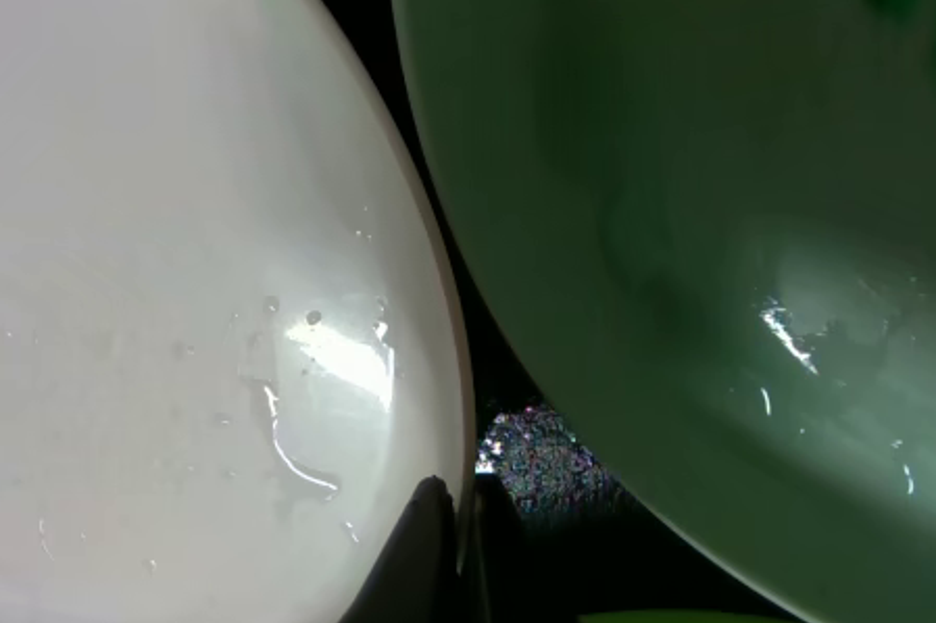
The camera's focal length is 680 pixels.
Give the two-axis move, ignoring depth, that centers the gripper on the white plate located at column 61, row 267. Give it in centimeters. left by 6.4 centimeters / up by 2.8 centimeters
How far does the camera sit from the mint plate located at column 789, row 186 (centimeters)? roughly 8.7 centimeters
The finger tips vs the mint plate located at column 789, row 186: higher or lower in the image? lower
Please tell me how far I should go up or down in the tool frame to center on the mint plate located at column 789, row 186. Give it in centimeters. up by 4.6 centimeters
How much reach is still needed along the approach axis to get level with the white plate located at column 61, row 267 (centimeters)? roughly 3.0 centimeters
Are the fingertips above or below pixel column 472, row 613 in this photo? above
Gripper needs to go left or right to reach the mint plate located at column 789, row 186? right
